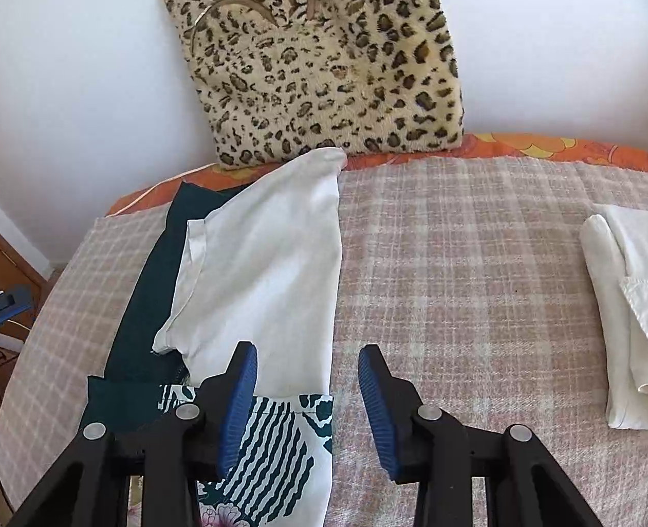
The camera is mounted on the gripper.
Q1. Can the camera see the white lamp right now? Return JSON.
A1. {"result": false}

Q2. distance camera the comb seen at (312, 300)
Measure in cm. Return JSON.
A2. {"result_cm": null}

